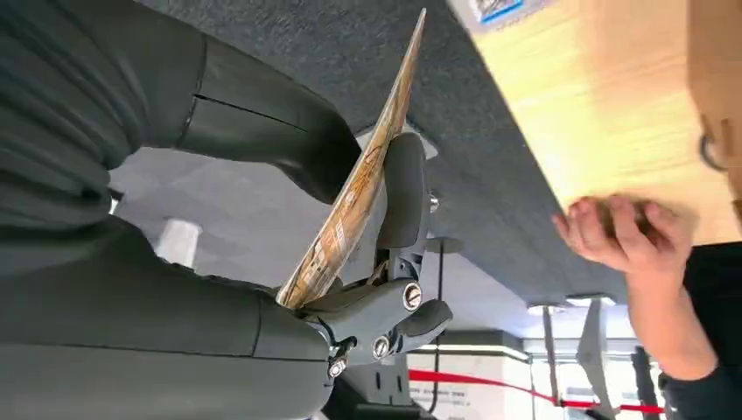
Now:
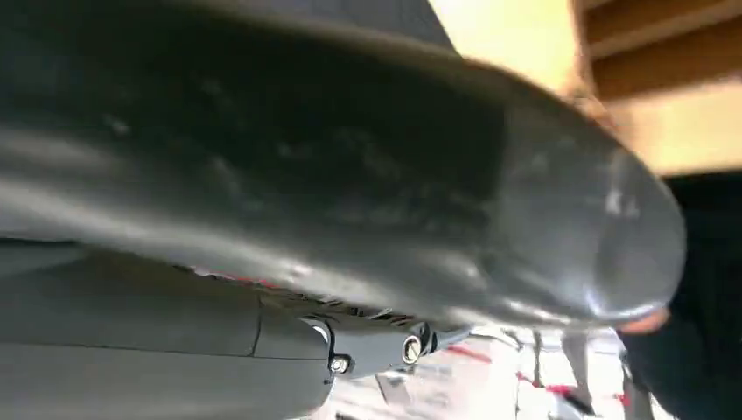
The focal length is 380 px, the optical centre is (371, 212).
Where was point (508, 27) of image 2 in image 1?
[597, 136]
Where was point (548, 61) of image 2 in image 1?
[633, 161]
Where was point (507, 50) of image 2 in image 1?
[591, 154]
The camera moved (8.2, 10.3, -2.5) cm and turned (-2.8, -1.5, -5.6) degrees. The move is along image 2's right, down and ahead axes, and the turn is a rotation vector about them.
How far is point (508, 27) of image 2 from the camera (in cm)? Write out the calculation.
In image 1: (597, 136)
Lens distortion: small
Corrected for the turn = (597, 136) rotated by (2.8, 1.5, 5.6) degrees = (620, 139)
Parallax in x = 620 - 508 = 112 px
Pixels from centre = 620 - 371 = 249 px
Depth = (focal length × move right - pixels from centre × move ahead) / parallax = (380 × 8.2 - 249 × (-2.5)) / 112 = (3116 - (-622.5)) / 112 = 3738.5 / 112 = 33.4 cm
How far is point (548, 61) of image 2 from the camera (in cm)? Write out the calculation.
In image 1: (633, 161)
Lens distortion: small
Corrected for the turn = (633, 161) rotated by (2.8, 1.5, 5.6) degrees = (654, 168)
Parallax in y = 168 - 61 = 107 px
Pixels from centre = 168 - 212 = -44 px
Depth = (focal length × move down - pixels from centre × move ahead) / parallax = (380 × 10.3 - (-44) × (-2.5)) / 107 = (3914 - 110) / 107 = 3804 / 107 = 35.6 cm
